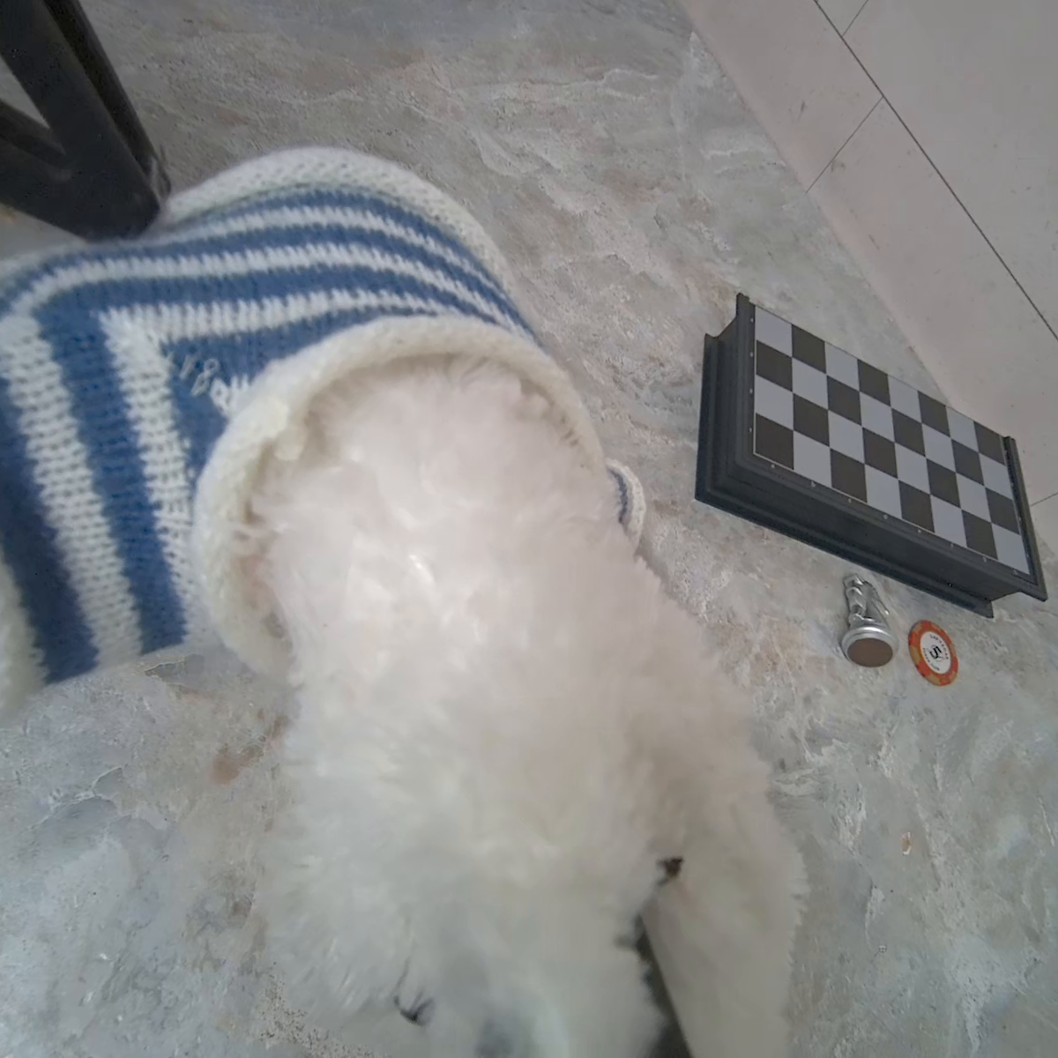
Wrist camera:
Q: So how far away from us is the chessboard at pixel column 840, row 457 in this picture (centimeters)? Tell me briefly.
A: Somewhere near 36.4cm.
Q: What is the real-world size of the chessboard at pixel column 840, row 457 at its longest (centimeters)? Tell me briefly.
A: It measures roughly 25.6cm.
